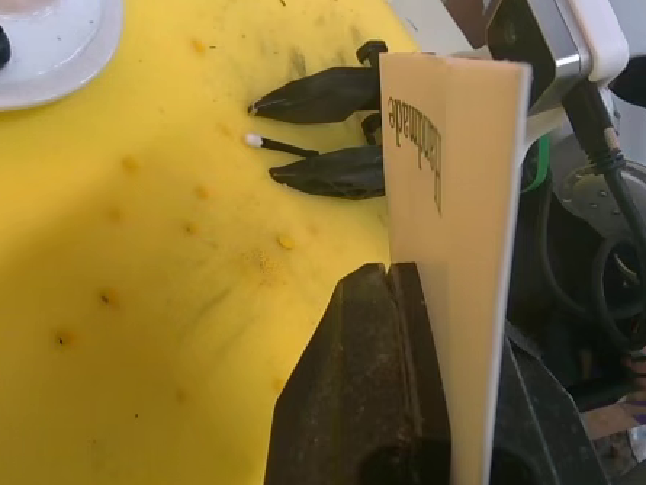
**Question:** What's the range from the camera to point (150,106)? No need to be exact. Write numbers in words.
**Answer:** eighteen centimetres

**Question:** What is the depth value of point (428,154)? No need to be exact. Write numbers in words.
**Answer:** seven centimetres

**Question:** From the camera's point of view, is point (365,51) more than 20 centimetres away? (yes/no)
**Answer:** yes

**Question:** 9 centimetres: is point (571,44) farther than that from the camera? (yes/no)
**Answer:** yes

**Question:** Estimate the distance from the camera to point (598,41). No need to be exact. Write numbers in words.
**Answer:** eighteen centimetres

**Question:** Can you tell how far point (253,116) is from the camera? No need to be exact. Write numbers in words.
**Answer:** twenty-two centimetres

**Question:** Estimate how far point (598,41) lies from point (150,106) in the physical scene. No need to be exact. Write numbers in words.
**Answer:** fifteen centimetres

